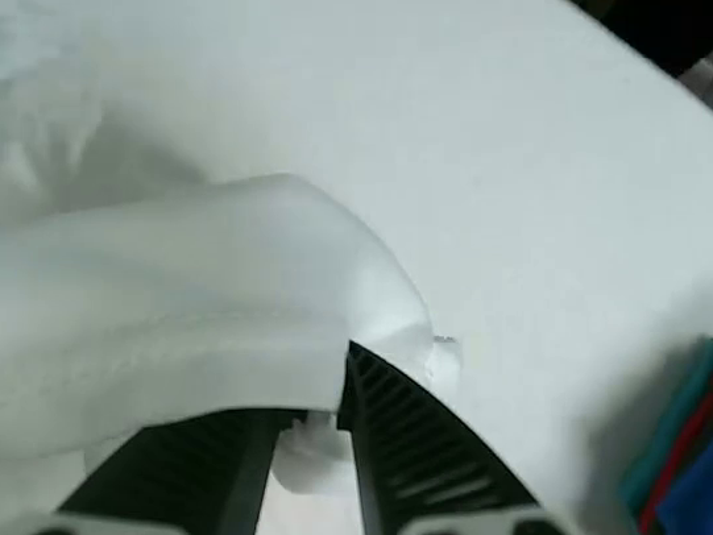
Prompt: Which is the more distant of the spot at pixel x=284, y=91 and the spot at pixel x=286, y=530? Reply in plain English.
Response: The spot at pixel x=284, y=91 is farther.

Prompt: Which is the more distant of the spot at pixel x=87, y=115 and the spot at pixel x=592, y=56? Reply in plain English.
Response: The spot at pixel x=592, y=56 is farther.

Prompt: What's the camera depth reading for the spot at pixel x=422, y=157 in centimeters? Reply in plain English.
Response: It's roughly 33.1 cm from the lens.

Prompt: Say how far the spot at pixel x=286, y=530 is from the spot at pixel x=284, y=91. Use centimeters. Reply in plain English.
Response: It's about 22.5 cm.

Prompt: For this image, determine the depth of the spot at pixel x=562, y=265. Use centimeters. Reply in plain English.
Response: 33.1 cm, roughly.

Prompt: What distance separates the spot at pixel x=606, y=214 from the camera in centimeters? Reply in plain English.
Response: 34.2 cm or so.

